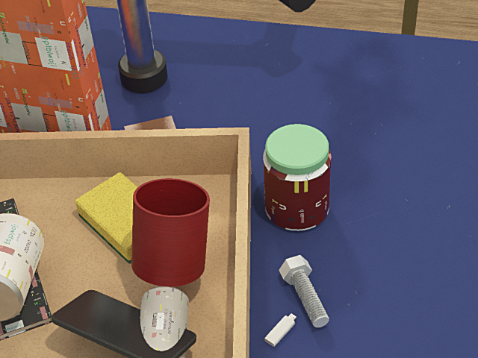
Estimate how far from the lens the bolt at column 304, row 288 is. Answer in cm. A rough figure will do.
100

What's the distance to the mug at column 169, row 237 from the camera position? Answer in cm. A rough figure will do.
94

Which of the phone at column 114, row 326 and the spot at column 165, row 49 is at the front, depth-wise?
phone at column 114, row 326

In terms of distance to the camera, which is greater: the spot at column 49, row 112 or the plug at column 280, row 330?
spot at column 49, row 112

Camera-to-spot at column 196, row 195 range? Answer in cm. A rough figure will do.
100

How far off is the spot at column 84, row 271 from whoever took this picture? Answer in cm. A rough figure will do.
106

